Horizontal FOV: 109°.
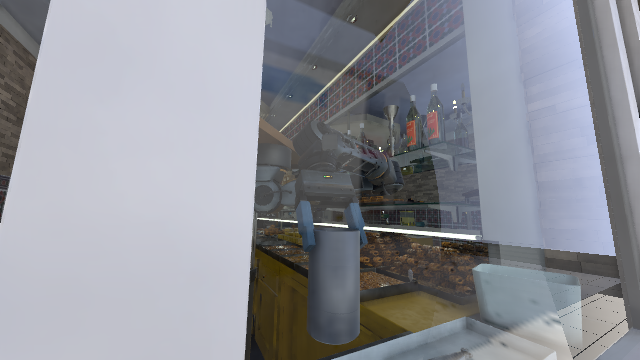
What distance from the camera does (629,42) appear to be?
2.563ft

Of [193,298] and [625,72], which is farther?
[625,72]

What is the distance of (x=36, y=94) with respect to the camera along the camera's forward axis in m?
0.096

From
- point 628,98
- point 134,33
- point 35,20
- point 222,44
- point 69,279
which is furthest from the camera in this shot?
point 35,20

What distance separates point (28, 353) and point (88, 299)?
22mm

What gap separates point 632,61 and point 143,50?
1.356m

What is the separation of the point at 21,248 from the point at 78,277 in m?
0.022

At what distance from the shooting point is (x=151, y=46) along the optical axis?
0.118 metres

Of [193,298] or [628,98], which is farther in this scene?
[628,98]

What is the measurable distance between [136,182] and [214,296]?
6.7cm

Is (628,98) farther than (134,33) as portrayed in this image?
Yes

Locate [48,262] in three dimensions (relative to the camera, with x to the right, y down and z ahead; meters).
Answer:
(-0.108, 0.033, 0.091)

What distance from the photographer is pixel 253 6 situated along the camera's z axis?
0.147 meters

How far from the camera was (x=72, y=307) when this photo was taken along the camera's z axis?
0.305 feet

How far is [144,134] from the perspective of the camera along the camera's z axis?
0.366 ft

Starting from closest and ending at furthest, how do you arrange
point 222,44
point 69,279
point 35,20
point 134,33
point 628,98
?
point 69,279
point 134,33
point 222,44
point 628,98
point 35,20

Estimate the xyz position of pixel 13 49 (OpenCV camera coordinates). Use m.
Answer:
(-2.479, -1.056, 1.859)

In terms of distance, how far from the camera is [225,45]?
13.6 centimetres

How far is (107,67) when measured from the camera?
108 mm

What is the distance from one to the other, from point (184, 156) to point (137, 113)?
0.028 metres

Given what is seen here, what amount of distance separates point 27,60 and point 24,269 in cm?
330.2

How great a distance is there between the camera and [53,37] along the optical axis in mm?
100

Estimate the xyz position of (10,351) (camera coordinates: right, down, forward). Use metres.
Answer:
(-0.113, 0.063, 0.084)
